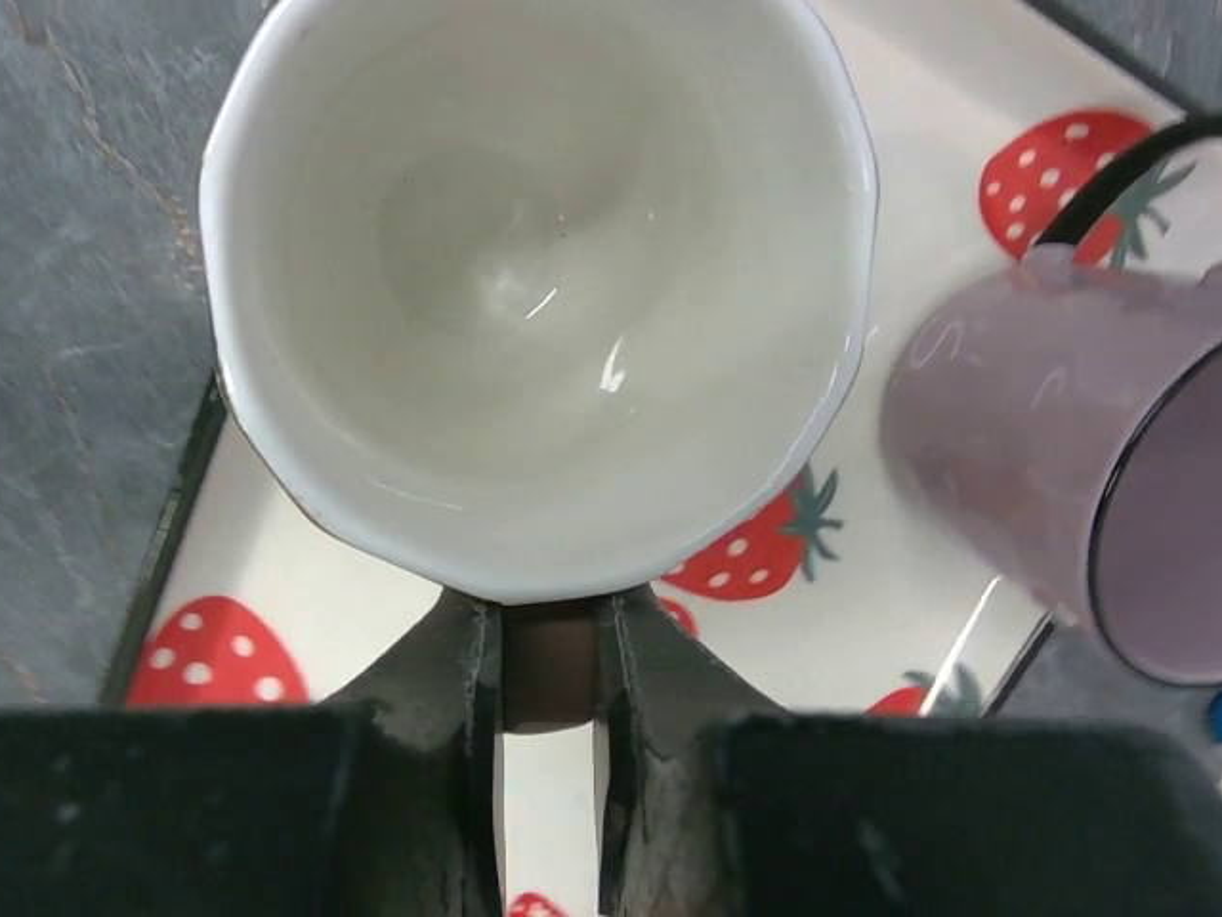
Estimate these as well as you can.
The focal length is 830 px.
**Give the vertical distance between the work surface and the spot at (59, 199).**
It's 0.000 m up.

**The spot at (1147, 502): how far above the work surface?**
Its height is 0.038 m.

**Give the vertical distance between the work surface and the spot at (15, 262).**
It's 0.000 m up.

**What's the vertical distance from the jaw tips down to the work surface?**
The drop is 0.084 m.

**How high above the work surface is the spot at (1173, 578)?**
It's 0.063 m up.

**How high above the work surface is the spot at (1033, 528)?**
Its height is 0.075 m.

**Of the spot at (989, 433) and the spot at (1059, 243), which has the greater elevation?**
The spot at (989, 433) is higher.

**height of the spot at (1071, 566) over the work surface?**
It's 0.087 m up.

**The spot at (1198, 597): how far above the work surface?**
Its height is 0.072 m.

